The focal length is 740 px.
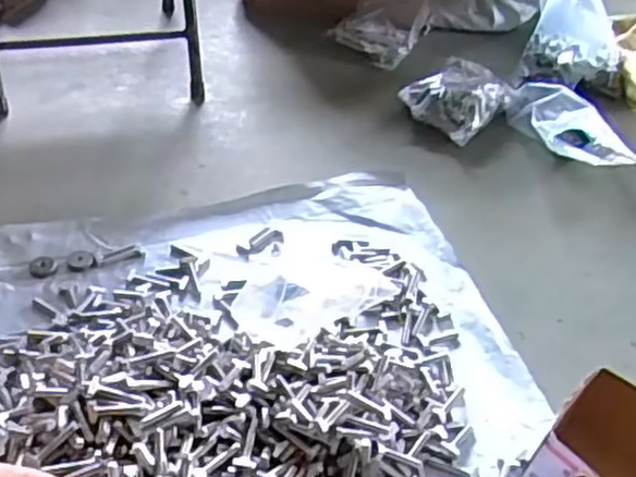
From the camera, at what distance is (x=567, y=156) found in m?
1.145

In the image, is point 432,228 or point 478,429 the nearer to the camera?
point 478,429

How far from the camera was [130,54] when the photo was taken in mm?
1310

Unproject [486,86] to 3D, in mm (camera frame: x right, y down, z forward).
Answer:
(278, -251, 1231)

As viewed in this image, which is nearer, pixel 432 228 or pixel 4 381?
pixel 4 381

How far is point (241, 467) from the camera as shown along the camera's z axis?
70.8cm

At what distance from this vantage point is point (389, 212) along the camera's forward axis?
1.060 metres

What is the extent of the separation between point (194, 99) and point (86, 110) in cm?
17.1

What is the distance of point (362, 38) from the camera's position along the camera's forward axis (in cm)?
138.6

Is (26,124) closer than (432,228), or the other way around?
(432,228)

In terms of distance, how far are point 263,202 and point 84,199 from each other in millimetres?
250

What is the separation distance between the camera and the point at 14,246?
94.8 centimetres

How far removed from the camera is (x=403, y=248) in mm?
1009

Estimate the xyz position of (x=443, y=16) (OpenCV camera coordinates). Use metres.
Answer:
(0.244, -0.429, 1.451)

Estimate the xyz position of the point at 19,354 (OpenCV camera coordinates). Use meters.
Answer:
(-0.326, 0.127, 0.811)

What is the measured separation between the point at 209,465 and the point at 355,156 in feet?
1.994

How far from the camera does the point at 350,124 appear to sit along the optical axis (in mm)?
1238

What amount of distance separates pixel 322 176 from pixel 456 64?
0.348 m

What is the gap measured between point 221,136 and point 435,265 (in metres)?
0.406

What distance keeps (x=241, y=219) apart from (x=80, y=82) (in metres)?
0.425

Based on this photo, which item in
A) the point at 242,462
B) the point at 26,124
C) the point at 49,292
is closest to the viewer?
the point at 242,462

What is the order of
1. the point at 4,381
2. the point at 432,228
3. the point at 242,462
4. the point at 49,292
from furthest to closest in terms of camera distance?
the point at 432,228 > the point at 49,292 > the point at 4,381 > the point at 242,462

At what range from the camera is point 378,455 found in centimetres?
73.5
